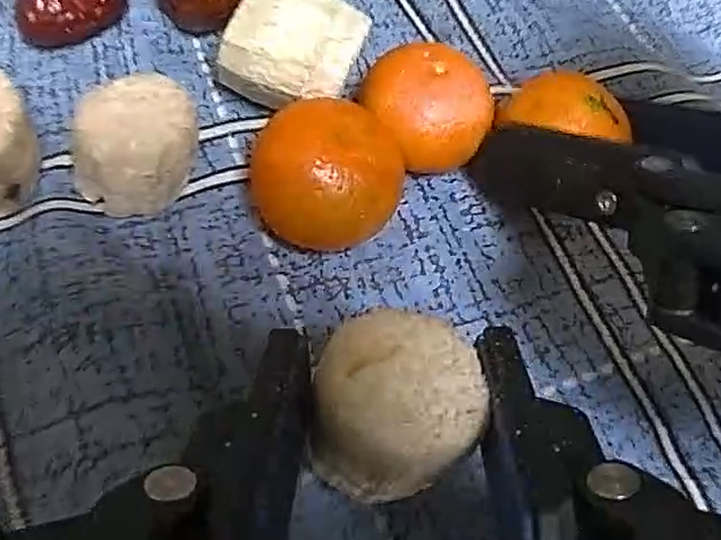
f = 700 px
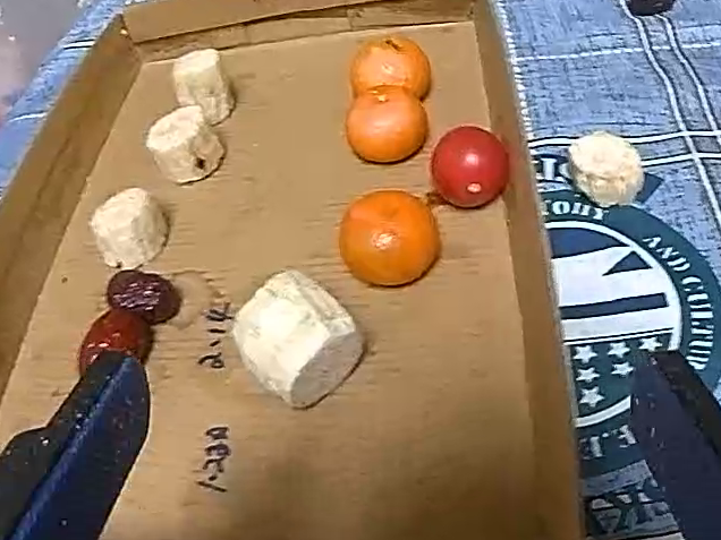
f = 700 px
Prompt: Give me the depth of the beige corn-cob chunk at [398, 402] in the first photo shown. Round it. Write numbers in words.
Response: Ten centimetres

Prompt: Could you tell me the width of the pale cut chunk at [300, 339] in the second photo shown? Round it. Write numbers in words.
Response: Four centimetres

